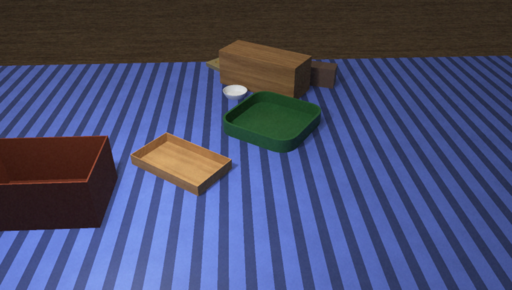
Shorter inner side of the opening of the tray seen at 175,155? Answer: 10.5 centimetres
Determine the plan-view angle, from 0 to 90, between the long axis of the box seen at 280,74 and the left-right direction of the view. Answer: 32 deg
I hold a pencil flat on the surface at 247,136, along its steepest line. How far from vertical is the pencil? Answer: 0 deg
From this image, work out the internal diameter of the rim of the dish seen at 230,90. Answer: 6.4 centimetres
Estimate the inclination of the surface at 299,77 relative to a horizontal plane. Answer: 90 deg
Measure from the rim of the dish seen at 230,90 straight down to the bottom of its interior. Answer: 1.5 centimetres
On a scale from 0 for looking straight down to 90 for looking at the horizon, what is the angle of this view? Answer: 56 deg
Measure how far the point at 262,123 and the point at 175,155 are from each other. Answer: 23.6 centimetres
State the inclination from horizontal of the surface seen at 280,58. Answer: 0 deg
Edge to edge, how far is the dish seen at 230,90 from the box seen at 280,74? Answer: 0.9 centimetres
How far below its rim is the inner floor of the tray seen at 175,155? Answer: 2.3 centimetres
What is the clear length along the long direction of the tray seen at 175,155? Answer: 18.4 centimetres
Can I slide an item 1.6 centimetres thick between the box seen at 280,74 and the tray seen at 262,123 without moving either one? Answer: yes
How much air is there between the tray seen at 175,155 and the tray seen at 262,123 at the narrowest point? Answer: 9.8 centimetres
